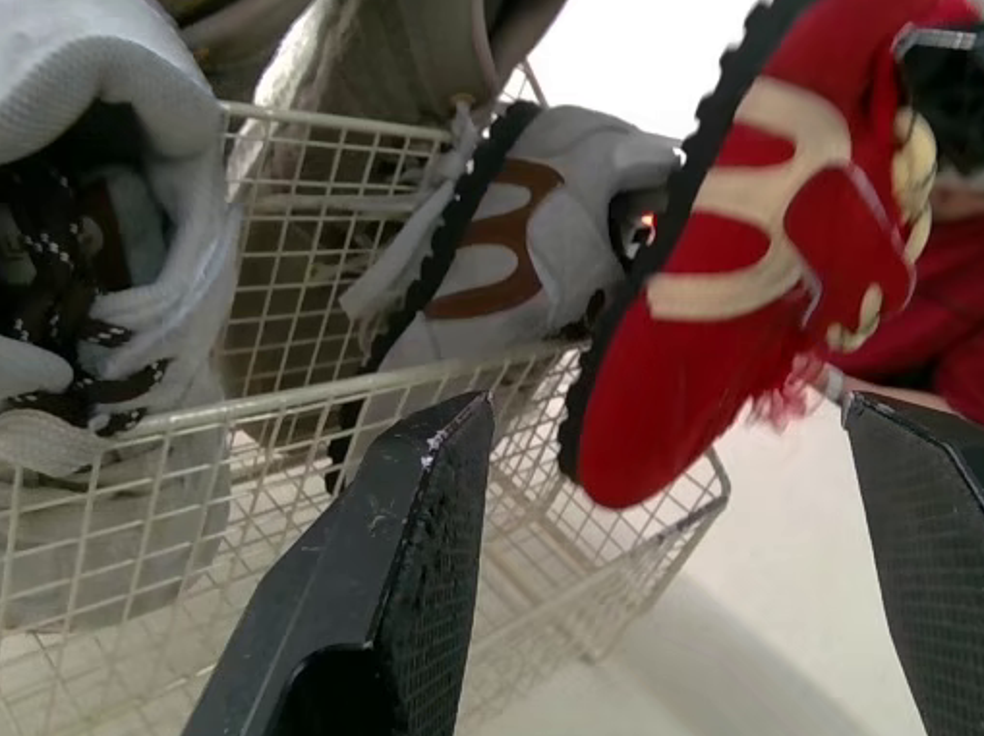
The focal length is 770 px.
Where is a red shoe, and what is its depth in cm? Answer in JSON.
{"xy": [781, 252], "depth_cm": 20.2}
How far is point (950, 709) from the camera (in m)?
0.073
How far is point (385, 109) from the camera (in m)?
0.243
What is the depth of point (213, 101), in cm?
13.0
